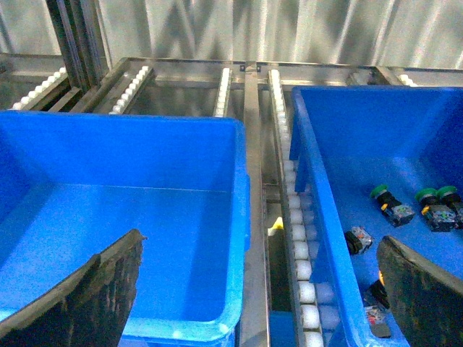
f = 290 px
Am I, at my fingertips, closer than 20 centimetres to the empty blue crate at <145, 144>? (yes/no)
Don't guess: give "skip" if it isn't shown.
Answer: no
